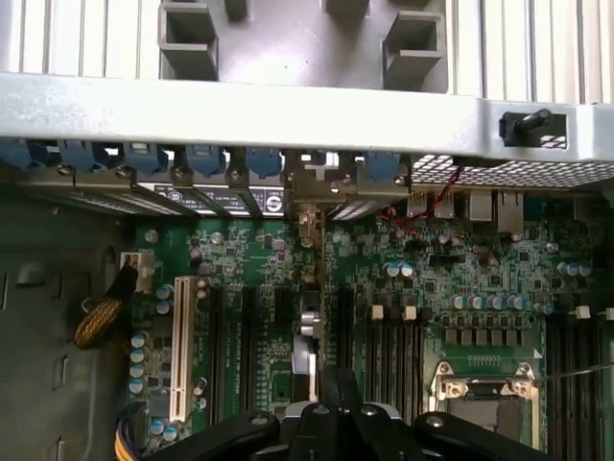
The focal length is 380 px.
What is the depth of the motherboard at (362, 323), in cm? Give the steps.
True span ~ 28.7 cm
Edge pixels: (132, 324), (569, 323)
Span in the image = sqrt((569 - 132)**2 + (324 - 323)**2) = 437 px
Distance = focal length * true span / span in the image = 380 * 28.7 / 437 = 25.0 cm
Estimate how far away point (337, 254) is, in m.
0.250
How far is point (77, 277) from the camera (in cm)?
18.9
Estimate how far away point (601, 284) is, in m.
0.259
